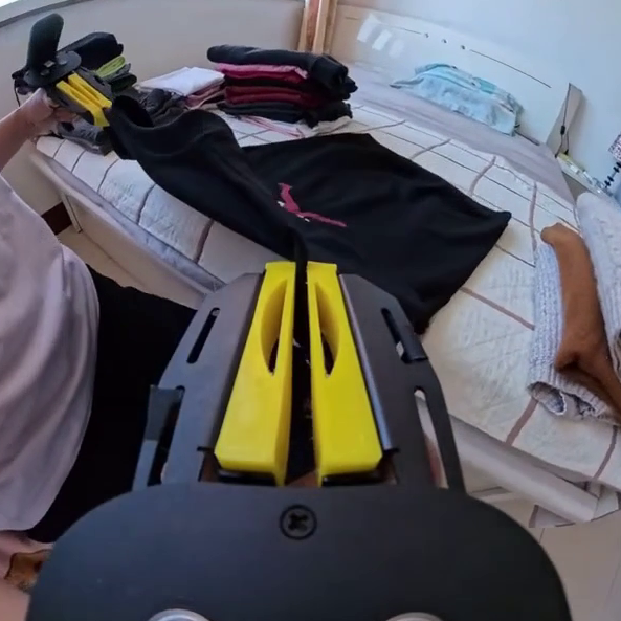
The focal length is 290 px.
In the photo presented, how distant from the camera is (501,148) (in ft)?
3.59

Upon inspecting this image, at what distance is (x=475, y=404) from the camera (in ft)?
1.18

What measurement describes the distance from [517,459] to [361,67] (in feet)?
8.61

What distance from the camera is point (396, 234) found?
0.49m

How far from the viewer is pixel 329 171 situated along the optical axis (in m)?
0.60

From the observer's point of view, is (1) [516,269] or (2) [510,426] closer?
(2) [510,426]

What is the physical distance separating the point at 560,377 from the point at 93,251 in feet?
5.74

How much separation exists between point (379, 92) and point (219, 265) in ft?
5.03

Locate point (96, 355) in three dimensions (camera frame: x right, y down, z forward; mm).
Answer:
(-286, 62, 330)

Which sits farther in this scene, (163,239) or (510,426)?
(163,239)

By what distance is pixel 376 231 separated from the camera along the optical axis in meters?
0.49

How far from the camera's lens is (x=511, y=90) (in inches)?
58.26

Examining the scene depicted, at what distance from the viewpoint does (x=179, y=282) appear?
1.839ft

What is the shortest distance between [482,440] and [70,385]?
1.821ft

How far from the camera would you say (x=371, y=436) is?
65 mm

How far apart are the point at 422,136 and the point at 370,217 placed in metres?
0.69

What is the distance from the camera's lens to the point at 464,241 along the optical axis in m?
0.51

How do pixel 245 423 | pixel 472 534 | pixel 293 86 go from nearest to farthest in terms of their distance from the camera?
pixel 472 534
pixel 245 423
pixel 293 86

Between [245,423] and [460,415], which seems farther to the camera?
[460,415]

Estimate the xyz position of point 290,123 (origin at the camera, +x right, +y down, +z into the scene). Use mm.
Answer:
(-54, -516, 713)

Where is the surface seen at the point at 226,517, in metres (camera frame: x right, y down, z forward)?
(-0.015, 0.038, 0.045)

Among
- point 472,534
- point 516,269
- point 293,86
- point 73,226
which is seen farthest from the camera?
point 73,226

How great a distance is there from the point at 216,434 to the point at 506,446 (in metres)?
0.46
